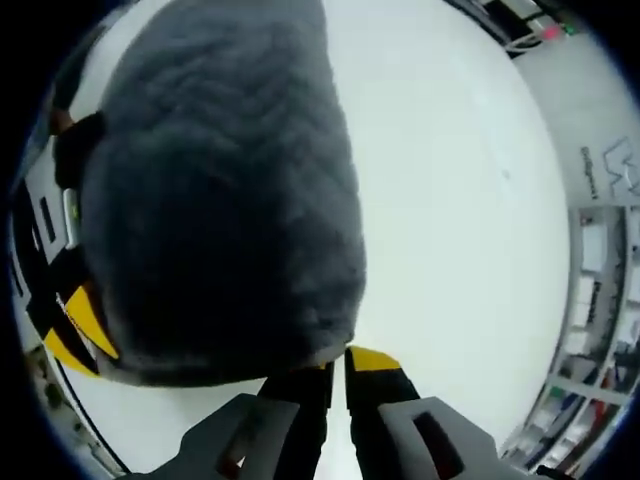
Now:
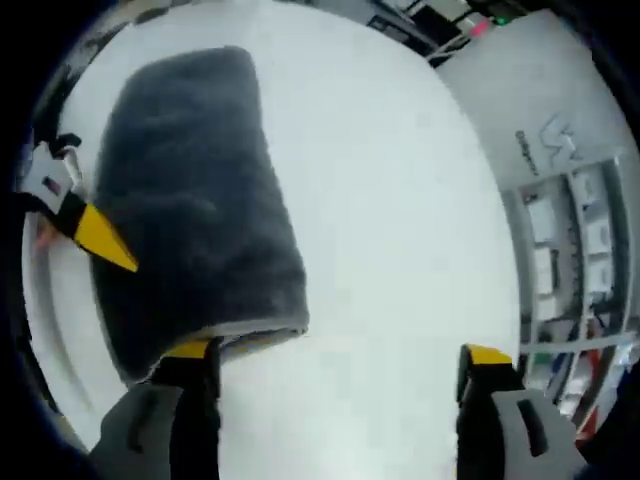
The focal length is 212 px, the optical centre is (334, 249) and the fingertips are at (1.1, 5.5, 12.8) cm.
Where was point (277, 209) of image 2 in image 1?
[341, 168]
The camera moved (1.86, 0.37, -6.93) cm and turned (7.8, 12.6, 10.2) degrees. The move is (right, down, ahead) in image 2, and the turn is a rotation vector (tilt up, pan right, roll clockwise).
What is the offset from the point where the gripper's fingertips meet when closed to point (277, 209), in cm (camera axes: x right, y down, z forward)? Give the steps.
Same point in image 1: (341, 168)
Lens distortion: too large to triangulate
Depth ≈ 15.3 cm
Right of the camera = (x − centre x) × depth ÷ focal length = (277 − 334) × 15.3 ÷ 212 = -4.1 cm
Down from the camera = (y − centre y) × depth ÷ focal length = (209 − 249) × 15.3 ÷ 212 = -2.9 cm
From the fingertips = (right, down, depth) − fingertips = (-4.1, -2.9, 15.3) − (1.1, 5.5, 12.8) = (-5.2, -8.4, 2.5) cm
Between the fingers? no
